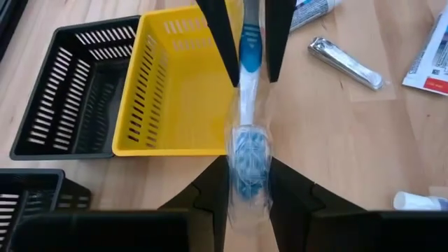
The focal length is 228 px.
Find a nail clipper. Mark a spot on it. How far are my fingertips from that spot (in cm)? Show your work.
Where the fingertips would meet: at (246, 168), depth ~ 11.0 cm
Nail clipper: at (346, 63), depth ~ 22.3 cm
Forward = object depth - fingertip depth = 22.3 - 11.0 = 11.3 cm
Right of the fingertips ~ 11.0 cm
Down from the fingertips ~ -8.4 cm
Distance = sqrt(forward**2 + right**2 + down**2) = sqrt(11.3**2 + 11.0**2 + (-8.4)**2) = 17.9 cm
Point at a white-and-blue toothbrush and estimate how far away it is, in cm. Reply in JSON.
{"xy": [246, 105], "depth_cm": 10.9}
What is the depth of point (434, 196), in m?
0.179
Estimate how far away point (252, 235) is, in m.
0.196
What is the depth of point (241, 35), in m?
0.123
